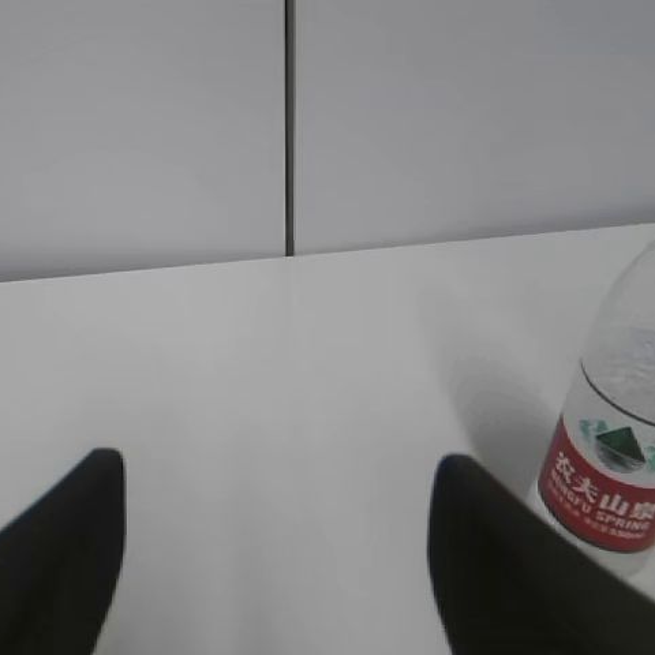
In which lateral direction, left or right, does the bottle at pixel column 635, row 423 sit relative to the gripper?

right

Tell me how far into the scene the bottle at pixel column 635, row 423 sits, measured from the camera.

278 millimeters

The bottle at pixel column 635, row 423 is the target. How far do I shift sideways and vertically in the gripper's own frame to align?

right: 146 millimeters, then down: 73 millimeters

